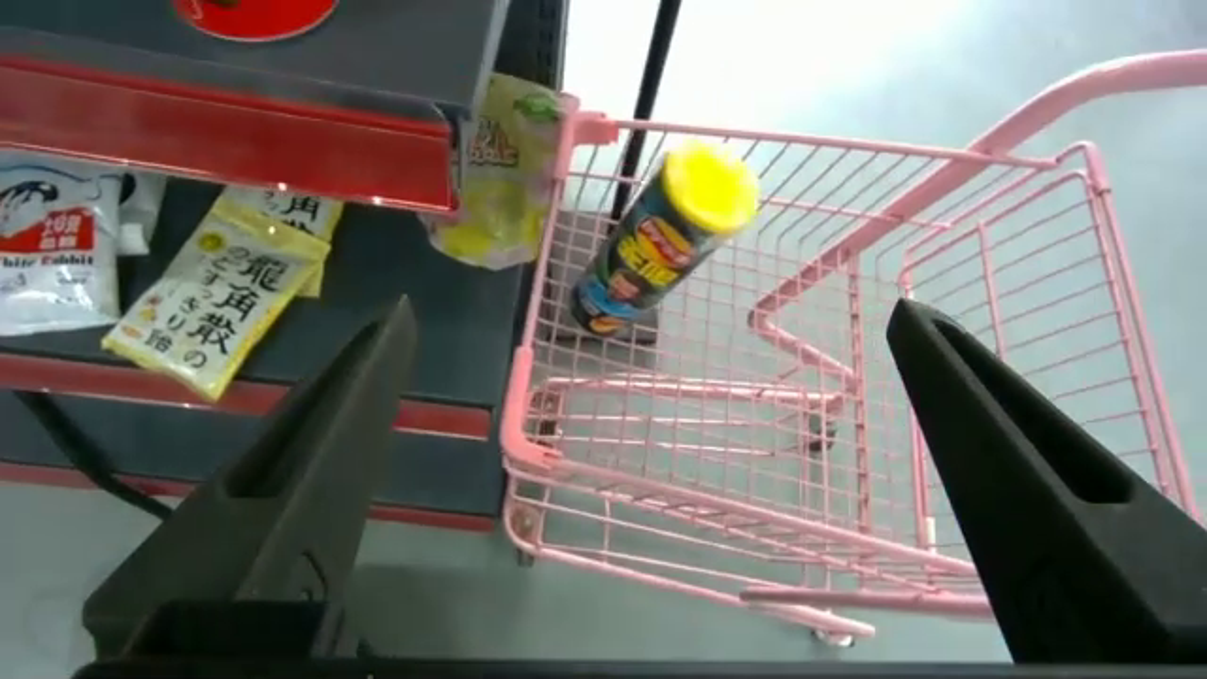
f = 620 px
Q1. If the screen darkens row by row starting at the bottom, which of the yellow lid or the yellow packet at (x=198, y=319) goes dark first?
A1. The yellow packet

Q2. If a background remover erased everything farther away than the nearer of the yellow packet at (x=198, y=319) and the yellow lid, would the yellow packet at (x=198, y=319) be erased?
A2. Yes

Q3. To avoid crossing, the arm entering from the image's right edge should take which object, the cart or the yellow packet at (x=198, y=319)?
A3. The cart

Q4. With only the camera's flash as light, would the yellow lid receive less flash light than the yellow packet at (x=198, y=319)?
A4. No

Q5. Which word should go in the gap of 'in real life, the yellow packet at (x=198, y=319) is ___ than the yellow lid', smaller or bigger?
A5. Bigger

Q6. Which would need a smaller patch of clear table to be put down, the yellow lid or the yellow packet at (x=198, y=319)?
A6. The yellow lid

